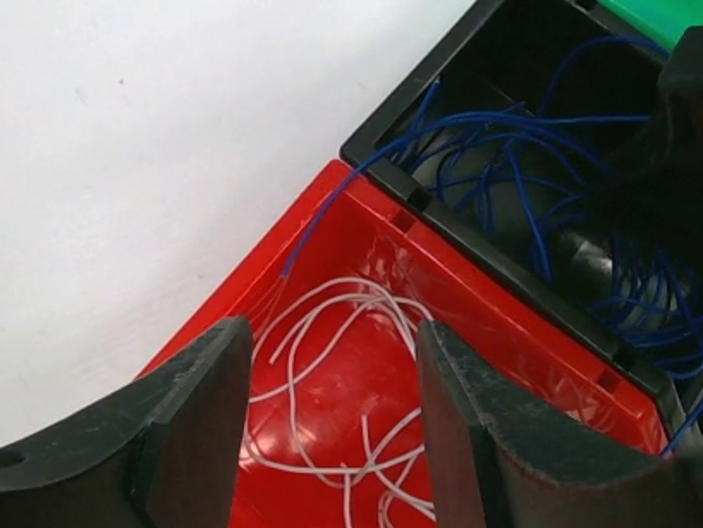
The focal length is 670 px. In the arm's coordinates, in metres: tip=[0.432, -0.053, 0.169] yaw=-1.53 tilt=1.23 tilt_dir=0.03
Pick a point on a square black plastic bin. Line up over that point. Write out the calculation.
Square black plastic bin: at (439, 73)
Going straight down, the gripper lands at: (338, 412)
Error right in the picture ≈ 0.038 m
Error up in the picture ≈ 0.118 m
Picture right, in the arm's axes = (cos(yaw), sin(yaw)) = (cos(-1.53), sin(-1.53)) = (0.041, -0.999)
Picture up, in the arm's axes = (-sin(yaw), cos(yaw)) = (0.999, 0.041)
Move = error right * picture right + error up * picture up = 0.038 * (0.041, -0.999) + 0.118 * (0.999, 0.041) = (0.119, -0.033) m
Target = tip + move = (0.432, -0.053) + (0.119, -0.033) = (0.551, -0.086) m
Length of the move = sqrt(0.119^2 + (-0.033)^2) = 0.123 m
Lined up before moving (within 0.02 m)? 0.123 >= 0.02, so no
